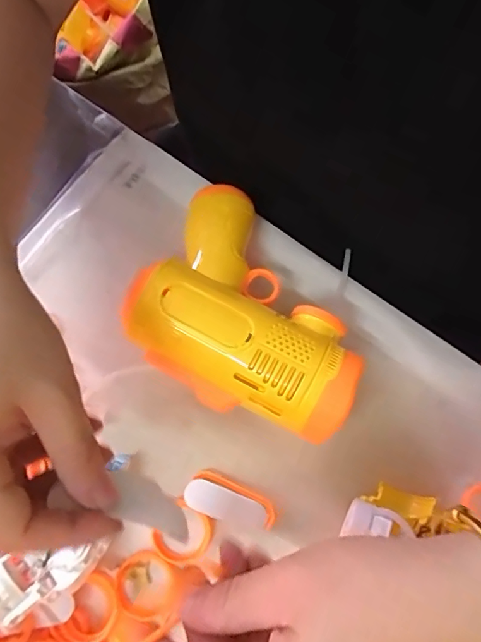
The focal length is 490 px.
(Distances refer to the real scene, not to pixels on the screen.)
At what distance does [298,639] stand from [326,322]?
16.4 centimetres

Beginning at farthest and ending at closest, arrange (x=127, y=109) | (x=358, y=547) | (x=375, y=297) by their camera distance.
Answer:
(x=127, y=109), (x=375, y=297), (x=358, y=547)

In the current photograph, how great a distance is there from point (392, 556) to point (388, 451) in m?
0.13

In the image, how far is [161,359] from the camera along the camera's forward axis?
270mm

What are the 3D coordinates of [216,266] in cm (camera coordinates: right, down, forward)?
(-1.5, -3.3, 29.5)

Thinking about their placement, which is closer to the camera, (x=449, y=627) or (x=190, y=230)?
(x=449, y=627)

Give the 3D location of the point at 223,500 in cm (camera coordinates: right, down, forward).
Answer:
(-1.0, 10.6, 28.8)

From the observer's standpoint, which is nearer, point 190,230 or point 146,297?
point 146,297

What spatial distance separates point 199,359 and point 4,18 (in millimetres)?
202

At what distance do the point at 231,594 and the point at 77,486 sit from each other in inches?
2.86

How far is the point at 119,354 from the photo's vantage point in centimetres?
30.9

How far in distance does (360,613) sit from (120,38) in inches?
21.86

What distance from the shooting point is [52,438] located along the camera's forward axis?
0.606ft

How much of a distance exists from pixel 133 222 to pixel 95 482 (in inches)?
7.62

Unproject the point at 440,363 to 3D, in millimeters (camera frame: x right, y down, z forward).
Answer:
(129, 27, 312)

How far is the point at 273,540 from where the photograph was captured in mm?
282

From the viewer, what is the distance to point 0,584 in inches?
9.66

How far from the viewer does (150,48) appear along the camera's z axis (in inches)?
21.85

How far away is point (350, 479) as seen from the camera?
0.965 ft

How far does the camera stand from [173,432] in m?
0.30

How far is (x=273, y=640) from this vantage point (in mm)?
172

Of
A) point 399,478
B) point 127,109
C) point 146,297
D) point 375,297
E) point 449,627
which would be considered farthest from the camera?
point 127,109
